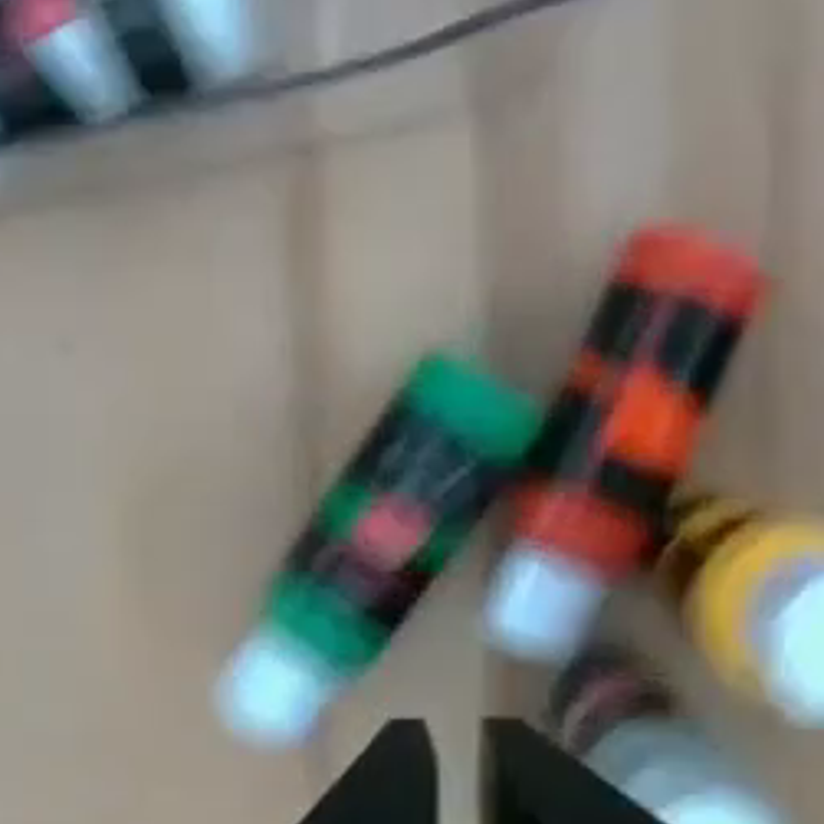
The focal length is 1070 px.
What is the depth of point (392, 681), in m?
0.279
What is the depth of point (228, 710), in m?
0.283
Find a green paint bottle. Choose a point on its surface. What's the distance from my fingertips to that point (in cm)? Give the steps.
Where the fingertips would meet: at (445, 755), depth ≈ 11.0 cm
Green paint bottle: at (421, 480), depth ≈ 23.8 cm
Ahead = object depth - fingertip depth = 23.8 - 11.0 = 12.8 cm
Right of the fingertips ≈ 0.7 cm
Down from the fingertips ≈ -3.9 cm
Straight-line distance = √(ahead² + right² + down²) = √(12.8² + 0.7² + (-3.9)²) = 13.4 cm
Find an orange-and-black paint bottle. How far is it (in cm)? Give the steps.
Location: (612, 454)
Opposite edges: (526, 656), (702, 239)
Apparent size = √((702 - 526)² + (656 - 239)²) = 453 px
Actual size ≈ 9.9 cm
Distance from the camera = focal length · actual size / apparent size = 1070 · 9.9 / 453 = 23.4 cm
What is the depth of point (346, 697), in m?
0.281
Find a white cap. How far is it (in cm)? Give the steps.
Location: (546, 589)
Opposite edges: (526, 656), (559, 557)
Apparent size = √((559 - 526)² + (656 - 557)²) = 104 px
Actual size ≈ 2.5 cm
Distance from the camera = focal length · actual size / apparent size = 1070 · 2.5 / 104 = 25.7 cm
